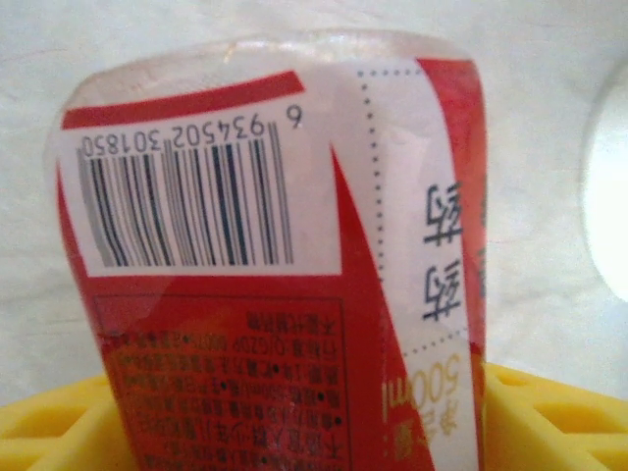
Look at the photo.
The camera sees the spot at <533, 99> at a depth of 10.2 inches.
The spot at <96, 187> appears at a camera distance of 2.2 inches.
The camera sees the spot at <247, 354> at a depth of 2.2 inches.
Of the two, the spot at <559, 330> and the spot at <104, 446>, the farther is the spot at <559, 330>.
